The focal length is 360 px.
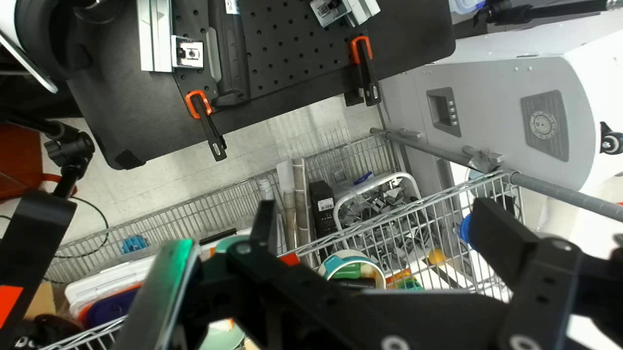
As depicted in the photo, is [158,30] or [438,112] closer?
[158,30]

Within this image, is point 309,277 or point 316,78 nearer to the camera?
point 309,277

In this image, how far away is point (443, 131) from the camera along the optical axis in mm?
980

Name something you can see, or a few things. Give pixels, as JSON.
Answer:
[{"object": "apple slice", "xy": [222, 324]}]

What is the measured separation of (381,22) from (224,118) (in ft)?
0.965

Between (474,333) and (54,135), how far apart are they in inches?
20.98

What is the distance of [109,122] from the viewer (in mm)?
526

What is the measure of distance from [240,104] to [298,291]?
19.99 inches

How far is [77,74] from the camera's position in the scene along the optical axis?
0.505 meters

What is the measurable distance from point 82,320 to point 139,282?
0.567ft

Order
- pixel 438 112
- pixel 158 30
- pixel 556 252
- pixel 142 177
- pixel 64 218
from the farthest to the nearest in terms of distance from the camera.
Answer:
pixel 142 177 > pixel 438 112 > pixel 158 30 > pixel 64 218 > pixel 556 252

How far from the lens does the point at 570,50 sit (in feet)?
1.815

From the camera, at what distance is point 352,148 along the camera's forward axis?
1.354 m

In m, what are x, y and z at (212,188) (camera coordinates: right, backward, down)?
(-0.365, -1.325, 0.050)

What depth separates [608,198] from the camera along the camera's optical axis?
0.667m

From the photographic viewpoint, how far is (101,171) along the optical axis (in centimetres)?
121.9

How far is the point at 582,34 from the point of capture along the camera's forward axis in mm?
598

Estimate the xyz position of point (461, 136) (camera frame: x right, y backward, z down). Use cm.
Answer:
(38.3, -90.6, -9.7)
